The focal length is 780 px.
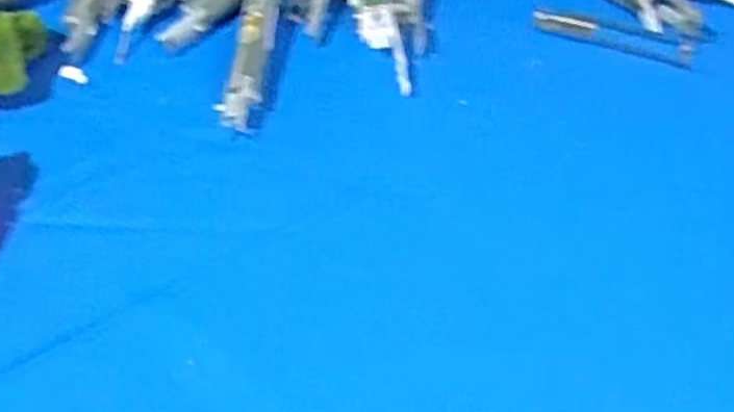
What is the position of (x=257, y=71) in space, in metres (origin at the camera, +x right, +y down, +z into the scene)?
(-0.064, -0.078, 0.452)

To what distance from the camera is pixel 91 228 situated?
1.308 ft

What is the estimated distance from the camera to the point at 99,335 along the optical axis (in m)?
0.368

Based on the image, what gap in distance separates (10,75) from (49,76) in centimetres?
2.6

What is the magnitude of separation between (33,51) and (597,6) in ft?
1.124

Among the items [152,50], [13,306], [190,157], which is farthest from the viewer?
[152,50]

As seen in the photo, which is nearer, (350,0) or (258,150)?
(258,150)

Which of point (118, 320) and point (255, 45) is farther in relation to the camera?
point (255, 45)

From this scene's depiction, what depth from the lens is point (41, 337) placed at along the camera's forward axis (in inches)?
14.23

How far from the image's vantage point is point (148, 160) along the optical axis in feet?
1.405

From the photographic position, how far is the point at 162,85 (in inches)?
18.05

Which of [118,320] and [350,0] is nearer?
[118,320]

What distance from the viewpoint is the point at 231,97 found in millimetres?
436

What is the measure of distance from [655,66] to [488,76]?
0.318ft

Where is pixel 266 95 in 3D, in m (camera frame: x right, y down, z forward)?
(-0.059, -0.064, 0.451)

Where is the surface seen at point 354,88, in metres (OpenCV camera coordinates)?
(-0.008, -0.067, 0.453)

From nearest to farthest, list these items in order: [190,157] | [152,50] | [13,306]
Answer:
[13,306] < [190,157] < [152,50]

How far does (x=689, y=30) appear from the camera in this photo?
48.5cm

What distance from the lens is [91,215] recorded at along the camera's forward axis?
0.404 metres

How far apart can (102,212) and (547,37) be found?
28.0cm

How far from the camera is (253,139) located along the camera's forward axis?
1.435 ft

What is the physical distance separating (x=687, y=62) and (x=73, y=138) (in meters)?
0.358

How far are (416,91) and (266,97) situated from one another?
0.087 metres
